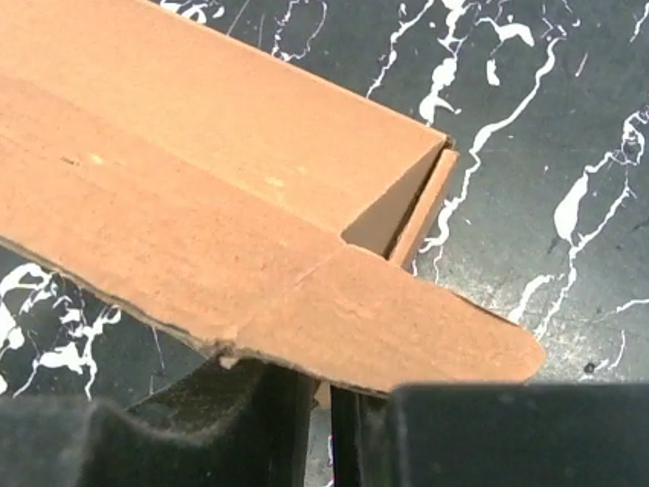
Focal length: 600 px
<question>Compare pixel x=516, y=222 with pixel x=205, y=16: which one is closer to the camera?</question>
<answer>pixel x=516, y=222</answer>
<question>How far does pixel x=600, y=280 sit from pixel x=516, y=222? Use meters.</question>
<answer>0.038</answer>
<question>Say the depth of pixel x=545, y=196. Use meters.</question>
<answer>0.231</answer>
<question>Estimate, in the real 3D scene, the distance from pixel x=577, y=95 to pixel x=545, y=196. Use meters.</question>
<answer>0.044</answer>
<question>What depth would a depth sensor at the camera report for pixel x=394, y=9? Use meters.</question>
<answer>0.254</answer>
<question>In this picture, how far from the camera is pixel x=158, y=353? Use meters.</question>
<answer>0.244</answer>
